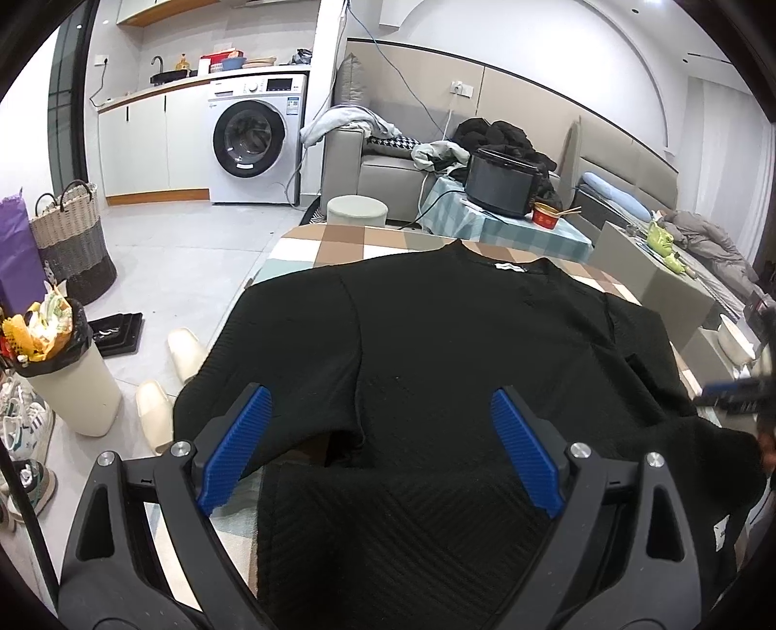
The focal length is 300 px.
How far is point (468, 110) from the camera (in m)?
2.178
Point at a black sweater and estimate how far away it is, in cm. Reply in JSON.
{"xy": [418, 526], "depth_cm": 13.5}
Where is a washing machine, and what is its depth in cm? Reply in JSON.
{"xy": [257, 114], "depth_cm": 146.7}
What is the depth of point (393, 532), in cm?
13.1
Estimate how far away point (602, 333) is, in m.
0.308
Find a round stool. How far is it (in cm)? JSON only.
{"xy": [348, 209], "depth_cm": 139.6}
